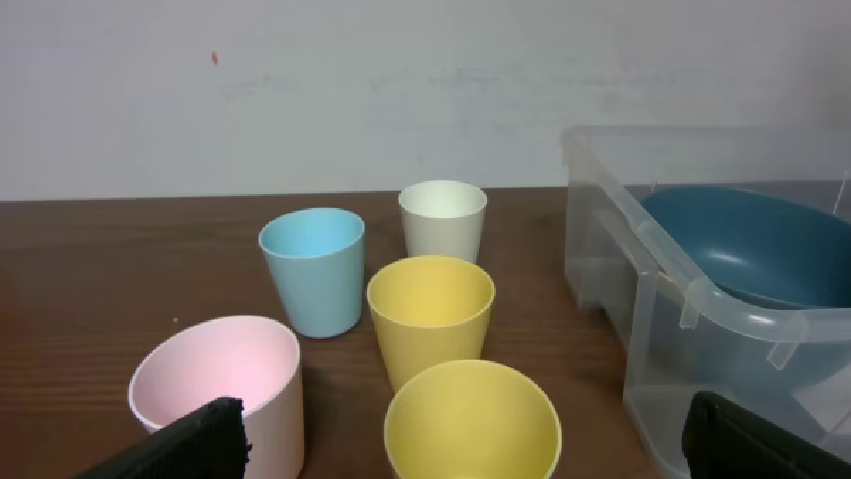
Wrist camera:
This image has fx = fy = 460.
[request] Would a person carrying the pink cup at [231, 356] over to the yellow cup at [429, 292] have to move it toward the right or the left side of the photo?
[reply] Right.
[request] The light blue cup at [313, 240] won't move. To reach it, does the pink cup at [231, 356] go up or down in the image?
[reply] Up.
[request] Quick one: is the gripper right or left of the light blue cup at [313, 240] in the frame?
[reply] Right.
